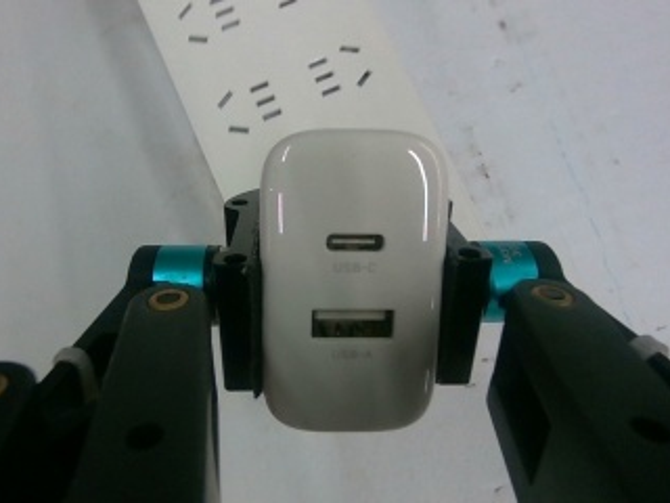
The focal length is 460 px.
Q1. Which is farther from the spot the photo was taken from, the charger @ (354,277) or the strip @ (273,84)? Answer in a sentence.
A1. Comparing the charger @ (354,277) with the strip @ (273,84), the object at greater depth is the strip.

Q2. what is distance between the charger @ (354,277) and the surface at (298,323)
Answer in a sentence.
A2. The distance separating the charger @ (354,277) and the surface at (298,323) is roughly 1.4 centimeters.

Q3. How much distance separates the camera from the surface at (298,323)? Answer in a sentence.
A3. In camera coordinates, the surface at (298,323) has a depth of 9.0 centimeters.

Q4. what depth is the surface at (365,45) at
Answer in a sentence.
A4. The surface at (365,45) is at a depth of 18.4 centimeters.

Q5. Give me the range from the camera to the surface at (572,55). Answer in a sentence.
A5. The distance from the camera to the surface at (572,55) is 22.6 centimeters.

